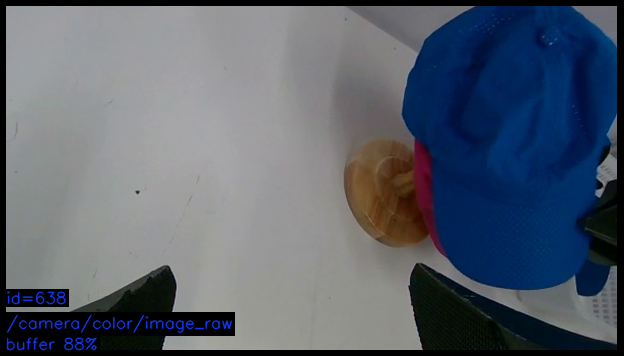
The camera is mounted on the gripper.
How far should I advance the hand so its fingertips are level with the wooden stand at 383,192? 11.1 inches
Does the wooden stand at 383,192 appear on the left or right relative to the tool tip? right
